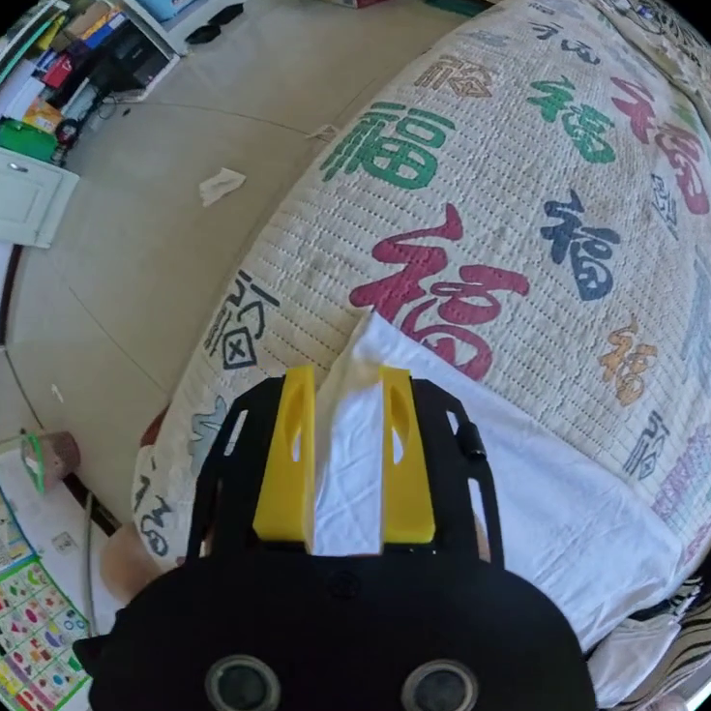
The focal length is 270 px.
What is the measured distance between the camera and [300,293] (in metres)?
0.168

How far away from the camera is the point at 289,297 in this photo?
16.9 centimetres

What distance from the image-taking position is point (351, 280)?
0.164 meters

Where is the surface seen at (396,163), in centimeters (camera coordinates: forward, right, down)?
(15.8, 2.8, -13.0)

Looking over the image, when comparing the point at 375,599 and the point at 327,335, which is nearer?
the point at 375,599

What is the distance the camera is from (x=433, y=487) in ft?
0.217

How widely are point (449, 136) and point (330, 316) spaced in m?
0.159

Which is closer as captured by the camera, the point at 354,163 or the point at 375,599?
the point at 375,599

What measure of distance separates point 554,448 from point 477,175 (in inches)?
7.78

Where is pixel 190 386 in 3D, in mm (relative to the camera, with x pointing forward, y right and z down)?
(179, -123, 22)

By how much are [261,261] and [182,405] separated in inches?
4.88

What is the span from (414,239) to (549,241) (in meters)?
0.097

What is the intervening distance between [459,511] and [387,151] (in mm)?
207

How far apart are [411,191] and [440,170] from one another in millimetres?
28

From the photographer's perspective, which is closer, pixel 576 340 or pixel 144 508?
pixel 576 340

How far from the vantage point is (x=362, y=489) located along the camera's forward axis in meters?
0.172

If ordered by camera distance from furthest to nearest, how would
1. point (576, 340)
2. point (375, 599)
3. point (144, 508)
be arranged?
1. point (144, 508)
2. point (576, 340)
3. point (375, 599)

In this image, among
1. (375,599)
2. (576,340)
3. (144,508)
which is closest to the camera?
(375,599)

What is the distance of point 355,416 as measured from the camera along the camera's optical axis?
168 millimetres

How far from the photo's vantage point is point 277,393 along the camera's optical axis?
0.316 ft

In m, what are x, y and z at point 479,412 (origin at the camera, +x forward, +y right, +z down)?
(0.163, 0.080, 0.036)

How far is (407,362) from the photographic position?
0.536 ft

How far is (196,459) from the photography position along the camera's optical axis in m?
0.175
